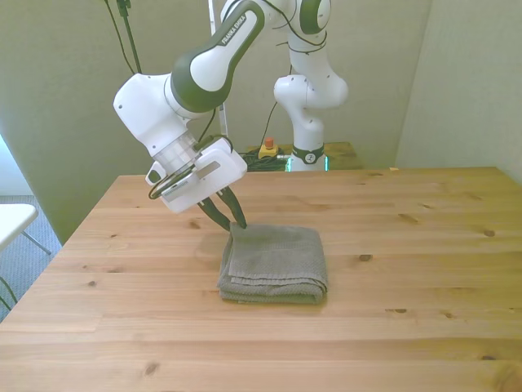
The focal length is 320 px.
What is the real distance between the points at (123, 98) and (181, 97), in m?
0.10
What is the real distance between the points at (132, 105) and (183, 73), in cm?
11.1
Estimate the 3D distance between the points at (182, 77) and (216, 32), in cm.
11.2
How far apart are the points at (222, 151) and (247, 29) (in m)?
0.23
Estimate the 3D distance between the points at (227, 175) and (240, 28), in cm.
26.3
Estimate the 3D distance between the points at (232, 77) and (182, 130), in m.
0.13
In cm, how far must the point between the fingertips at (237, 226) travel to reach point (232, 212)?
4.5
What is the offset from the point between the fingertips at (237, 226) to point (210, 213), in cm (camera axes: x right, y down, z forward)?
-5.7, -2.9, -1.5
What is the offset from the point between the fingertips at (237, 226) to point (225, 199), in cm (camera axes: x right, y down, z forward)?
-2.1, -5.8, -4.5
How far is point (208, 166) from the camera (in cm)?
60.6
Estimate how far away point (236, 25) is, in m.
0.57
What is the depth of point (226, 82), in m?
0.55
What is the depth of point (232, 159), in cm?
58.9
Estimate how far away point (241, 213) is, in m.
0.67
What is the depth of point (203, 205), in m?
0.67
